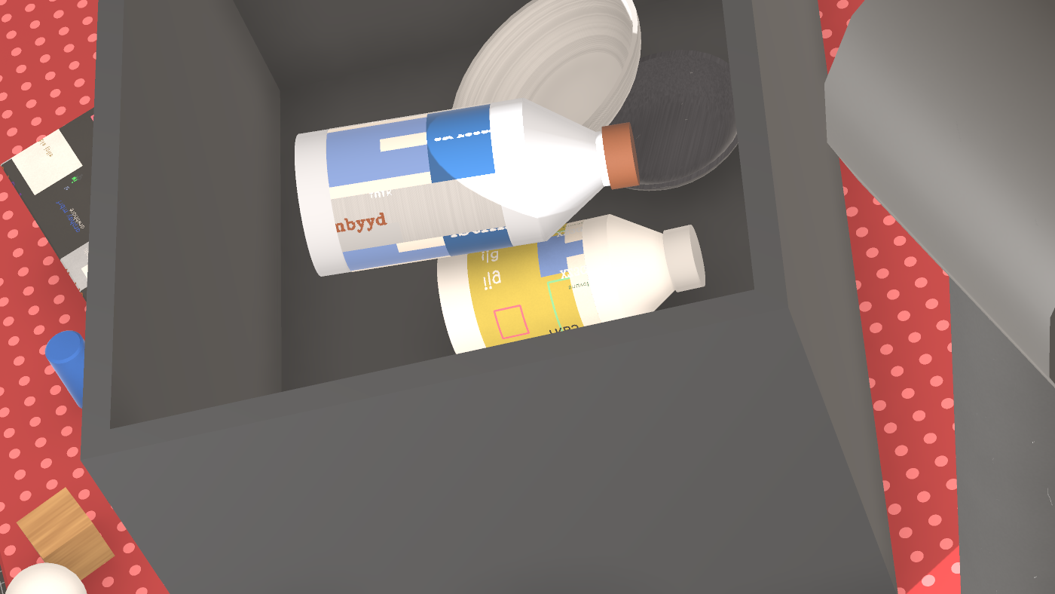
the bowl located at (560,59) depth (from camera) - 5.9 ft.
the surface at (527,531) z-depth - 5.0 ft.
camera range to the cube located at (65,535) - 5.6 ft.
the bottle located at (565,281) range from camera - 5.5 ft.
